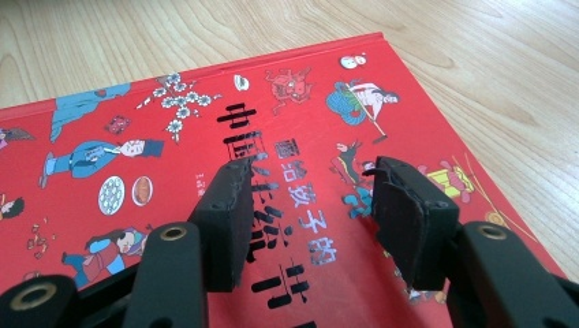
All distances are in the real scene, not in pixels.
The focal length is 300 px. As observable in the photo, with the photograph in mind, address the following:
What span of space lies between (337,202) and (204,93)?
8.5 cm

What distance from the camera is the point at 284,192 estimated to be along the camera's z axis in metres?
0.115

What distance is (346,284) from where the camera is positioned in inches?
3.77

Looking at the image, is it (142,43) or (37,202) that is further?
(142,43)

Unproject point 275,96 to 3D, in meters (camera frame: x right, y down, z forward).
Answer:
(-0.006, -0.033, 0.143)

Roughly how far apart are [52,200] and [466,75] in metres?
0.208

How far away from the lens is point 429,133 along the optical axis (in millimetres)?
128

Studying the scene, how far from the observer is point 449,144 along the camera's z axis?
0.410 ft

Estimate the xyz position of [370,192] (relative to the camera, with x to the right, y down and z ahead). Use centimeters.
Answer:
(3.2, 1.0, 11.3)

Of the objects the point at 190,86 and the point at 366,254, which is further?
the point at 190,86

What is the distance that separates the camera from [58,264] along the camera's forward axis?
102 mm

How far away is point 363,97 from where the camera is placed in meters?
0.141

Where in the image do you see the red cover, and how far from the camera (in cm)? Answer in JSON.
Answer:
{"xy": [170, 130], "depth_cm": 13.4}

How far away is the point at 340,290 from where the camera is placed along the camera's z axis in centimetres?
9.5

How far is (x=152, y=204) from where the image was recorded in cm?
11.4

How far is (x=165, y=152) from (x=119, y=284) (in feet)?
0.244

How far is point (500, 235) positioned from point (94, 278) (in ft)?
0.391
